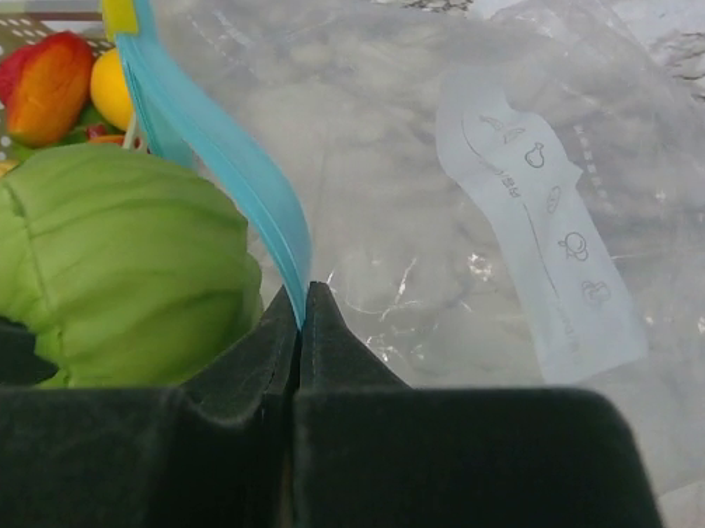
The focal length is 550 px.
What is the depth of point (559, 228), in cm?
34.2
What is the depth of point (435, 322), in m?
0.359
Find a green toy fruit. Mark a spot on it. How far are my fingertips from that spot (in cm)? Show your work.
Where the fingertips would meet: at (307, 297), depth ≈ 14.9 cm
Green toy fruit: at (107, 248), depth ≈ 12.5 cm
Ahead = object depth - fingertip depth = 12.5 - 14.9 = -2.4 cm
Right of the fingertips ≈ -4.5 cm
Down from the fingertips ≈ -1.4 cm
Distance = √(ahead² + right² + down²) = √((-2.4)² + (-4.5)² + (-1.4)²) = 5.3 cm
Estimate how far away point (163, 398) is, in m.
0.036
